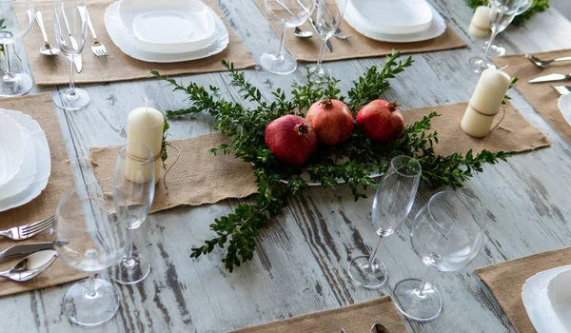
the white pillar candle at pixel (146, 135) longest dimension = 0.12 m.
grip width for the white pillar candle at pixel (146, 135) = 0.06 m.
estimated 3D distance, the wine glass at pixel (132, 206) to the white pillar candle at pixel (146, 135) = 0.17 m.
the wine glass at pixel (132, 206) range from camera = 1.41 m.
